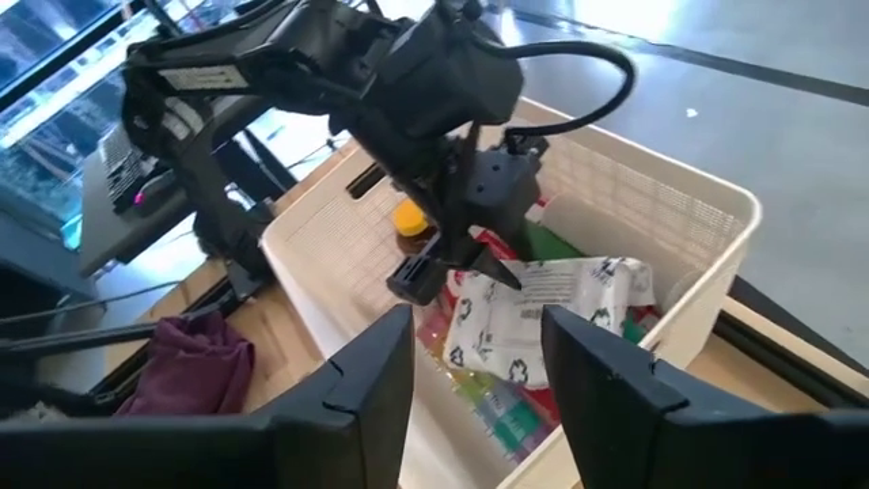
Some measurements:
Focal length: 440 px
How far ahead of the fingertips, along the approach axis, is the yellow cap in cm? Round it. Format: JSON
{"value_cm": 41}
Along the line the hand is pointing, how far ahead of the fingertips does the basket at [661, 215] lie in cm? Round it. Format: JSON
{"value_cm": 27}
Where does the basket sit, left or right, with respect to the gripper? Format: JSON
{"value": "right"}
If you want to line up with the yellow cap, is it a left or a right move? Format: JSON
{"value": "left"}
